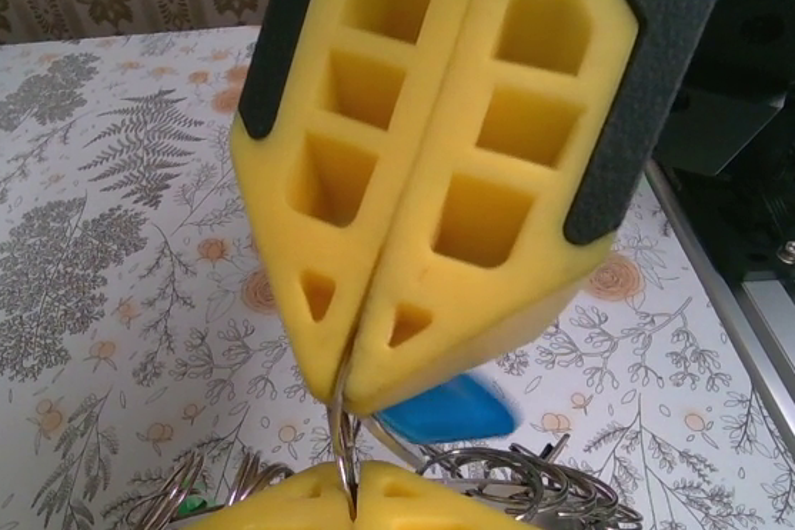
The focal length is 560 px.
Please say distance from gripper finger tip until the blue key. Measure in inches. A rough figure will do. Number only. 1
